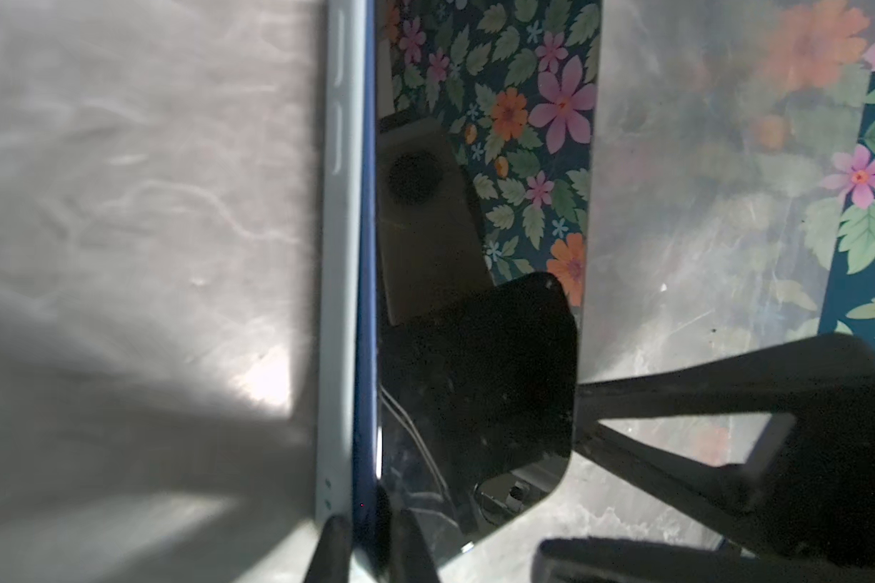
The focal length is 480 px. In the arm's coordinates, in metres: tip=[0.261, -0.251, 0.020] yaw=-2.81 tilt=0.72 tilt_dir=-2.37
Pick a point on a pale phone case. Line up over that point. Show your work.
Pale phone case: at (336, 205)
Spot straight below the gripper: (334, 510)
Offset right in the picture ≈ 0.000 m
Offset up in the picture ≈ 0.060 m
Picture right, in the arm's axes = (cos(yaw), sin(yaw)) = (cos(-2.81), sin(-2.81)) = (-0.946, -0.326)
Picture up, in the arm's axes = (-sin(yaw), cos(yaw)) = (0.326, -0.946)
Move = offset right * picture right + offset up * picture up = 0.000 * (-0.946, -0.326) + 0.060 * (0.326, -0.946) = (0.020, -0.057) m
New position = tip + move = (0.261, -0.251) + (0.020, -0.057) = (0.281, -0.308) m
Distance to move = sqrt(0.020^2 + (-0.057)^2) = 0.060 m
Lined up to begin with (within 0.02 m)? 0.060 >= 0.02, so no
